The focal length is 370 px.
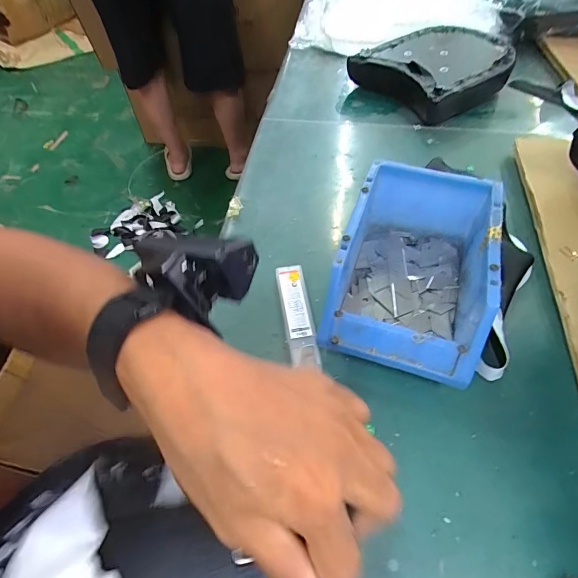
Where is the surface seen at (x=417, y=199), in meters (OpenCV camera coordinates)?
(0.127, -0.088, 0.367)

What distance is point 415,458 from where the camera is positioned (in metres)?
0.27

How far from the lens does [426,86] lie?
0.50 metres

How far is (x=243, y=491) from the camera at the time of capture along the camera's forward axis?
0.14m

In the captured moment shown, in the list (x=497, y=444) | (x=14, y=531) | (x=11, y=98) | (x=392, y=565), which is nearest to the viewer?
(x=14, y=531)

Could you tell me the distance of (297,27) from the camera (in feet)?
2.23

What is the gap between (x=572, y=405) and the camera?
0.925 ft

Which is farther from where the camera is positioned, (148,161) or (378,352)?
(148,161)

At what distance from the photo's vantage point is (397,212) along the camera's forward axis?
0.38 metres

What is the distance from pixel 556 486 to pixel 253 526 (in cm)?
22.6

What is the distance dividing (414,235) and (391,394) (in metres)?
0.17

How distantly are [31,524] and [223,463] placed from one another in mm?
144

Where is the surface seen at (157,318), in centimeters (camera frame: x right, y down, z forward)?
(-6.3, 1.4, 17.9)

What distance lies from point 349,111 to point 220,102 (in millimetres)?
919

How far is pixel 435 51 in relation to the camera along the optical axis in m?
0.56

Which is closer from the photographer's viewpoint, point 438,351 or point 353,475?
point 353,475

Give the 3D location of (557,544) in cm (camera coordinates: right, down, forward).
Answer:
(16.9, 16.1, 23.5)

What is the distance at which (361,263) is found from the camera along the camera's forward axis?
1.216ft

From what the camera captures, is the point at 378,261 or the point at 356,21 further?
the point at 356,21

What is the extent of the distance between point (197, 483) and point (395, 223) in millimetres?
322

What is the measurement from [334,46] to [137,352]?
0.68 metres

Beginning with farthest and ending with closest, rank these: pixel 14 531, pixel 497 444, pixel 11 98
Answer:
1. pixel 11 98
2. pixel 497 444
3. pixel 14 531

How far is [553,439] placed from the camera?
27.0cm
